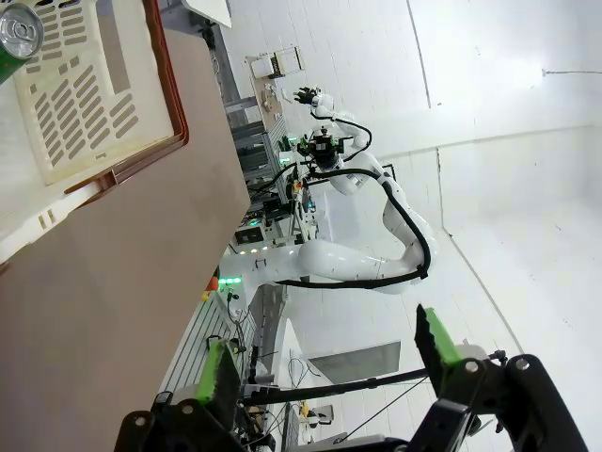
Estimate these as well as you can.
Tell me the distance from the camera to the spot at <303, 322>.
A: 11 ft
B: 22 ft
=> A
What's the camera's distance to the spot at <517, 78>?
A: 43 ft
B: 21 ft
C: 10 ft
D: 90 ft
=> C
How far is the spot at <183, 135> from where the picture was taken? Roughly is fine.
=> 1 ft
